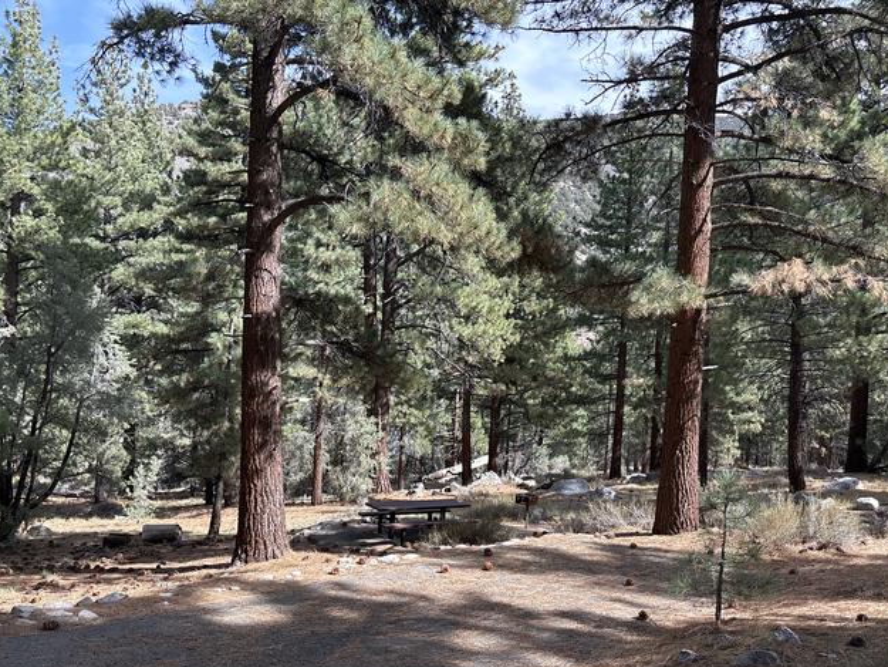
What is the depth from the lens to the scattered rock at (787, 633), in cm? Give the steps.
Edges: (771, 633), (799, 636)
Real span across the view: about 17.1 cm
Span in the image = sqrt((799 - 771)^2 + (636 - 633)^2) = 28 px
Focal length: about 690 px
Distance from the camera = focal length * real span / span in the image = 690 * 17.1 / 28 = 421.4 cm
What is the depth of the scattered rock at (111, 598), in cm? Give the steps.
Edges: (95, 602), (127, 595)
Real span across the view: about 32.3 cm
Span in the image = sqrt((127 - 95)^2 + (602 - 595)^2) = 33 px
Distance from the camera = focal length * real span / span in the image = 690 * 32.3 / 33 = 675.4 cm
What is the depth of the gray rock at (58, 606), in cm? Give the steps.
Edges: (42, 608), (73, 608)
Real span across the view: about 28.8 cm
Span in the image = 73 - 42 = 31 px
Distance from the camera = focal length * real span / span in the image = 690 * 28.8 / 31 = 641.0 cm
